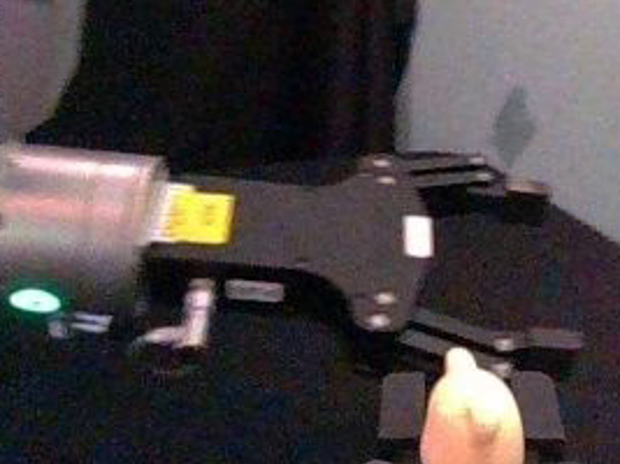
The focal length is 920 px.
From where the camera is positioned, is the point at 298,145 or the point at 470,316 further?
the point at 298,145

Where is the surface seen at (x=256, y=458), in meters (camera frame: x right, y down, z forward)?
(-0.023, 0.102, 0.442)

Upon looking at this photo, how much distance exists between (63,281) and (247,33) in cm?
64.4

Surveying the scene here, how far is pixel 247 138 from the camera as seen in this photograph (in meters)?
0.966

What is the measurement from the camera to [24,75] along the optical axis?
278 millimetres

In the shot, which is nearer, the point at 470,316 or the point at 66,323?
the point at 66,323

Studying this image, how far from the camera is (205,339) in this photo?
0.305 metres

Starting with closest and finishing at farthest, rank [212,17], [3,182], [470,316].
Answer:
[3,182] → [470,316] → [212,17]

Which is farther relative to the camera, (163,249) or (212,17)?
(212,17)

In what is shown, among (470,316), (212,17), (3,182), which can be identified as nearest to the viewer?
(3,182)

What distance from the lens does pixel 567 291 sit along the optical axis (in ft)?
1.949

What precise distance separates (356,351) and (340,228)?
4.5 cm

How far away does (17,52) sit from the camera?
271 millimetres

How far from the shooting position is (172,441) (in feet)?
1.495

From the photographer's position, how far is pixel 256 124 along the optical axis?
3.164 feet

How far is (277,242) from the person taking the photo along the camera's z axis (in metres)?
0.323

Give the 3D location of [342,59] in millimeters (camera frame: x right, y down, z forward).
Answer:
(34, -178, 932)

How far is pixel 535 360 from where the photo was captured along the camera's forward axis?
11.83 inches

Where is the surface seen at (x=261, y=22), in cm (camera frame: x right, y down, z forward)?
(-4.9, -21.5, 92.7)

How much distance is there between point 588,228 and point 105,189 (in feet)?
1.524

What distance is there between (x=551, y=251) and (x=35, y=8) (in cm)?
47.5

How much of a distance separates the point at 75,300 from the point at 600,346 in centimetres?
32.0

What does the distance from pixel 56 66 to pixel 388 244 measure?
0.410 feet
